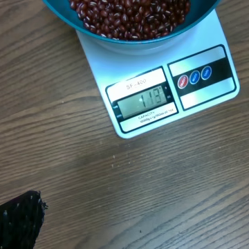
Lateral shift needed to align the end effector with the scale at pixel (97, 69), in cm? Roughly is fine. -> Left by 6 cm.
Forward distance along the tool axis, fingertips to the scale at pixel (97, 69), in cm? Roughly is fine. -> About 17 cm.
